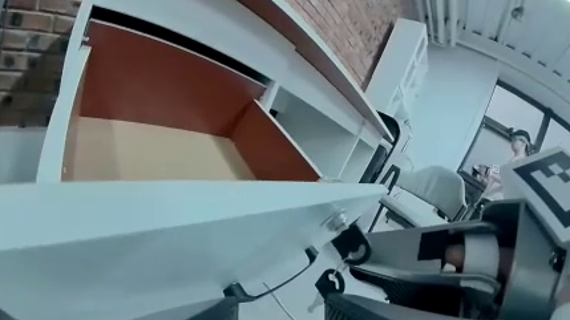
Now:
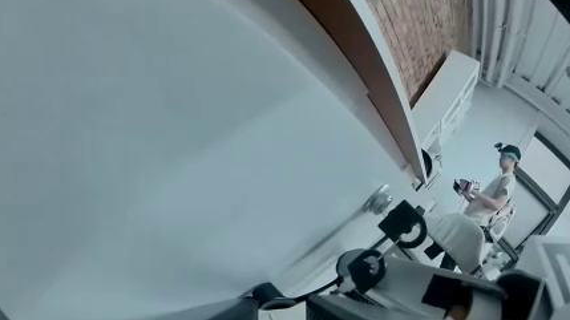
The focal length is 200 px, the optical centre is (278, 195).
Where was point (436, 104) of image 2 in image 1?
[392, 72]
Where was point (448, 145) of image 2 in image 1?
[413, 109]
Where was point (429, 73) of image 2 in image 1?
[380, 44]
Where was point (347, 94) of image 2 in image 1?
[275, 50]
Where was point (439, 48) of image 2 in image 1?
[384, 19]
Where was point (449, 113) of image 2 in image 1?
[406, 77]
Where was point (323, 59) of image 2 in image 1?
[245, 23]
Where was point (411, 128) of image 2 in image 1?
[340, 69]
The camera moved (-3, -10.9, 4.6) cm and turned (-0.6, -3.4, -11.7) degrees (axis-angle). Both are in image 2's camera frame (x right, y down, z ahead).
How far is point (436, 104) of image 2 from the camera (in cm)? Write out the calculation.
In image 1: (392, 72)
Lens distortion: too large to triangulate
Depth by eye ~ 127.6 cm
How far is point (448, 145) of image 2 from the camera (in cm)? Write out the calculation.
In image 1: (413, 109)
Lens distortion: too large to triangulate
Depth by eye ~ 211.2 cm
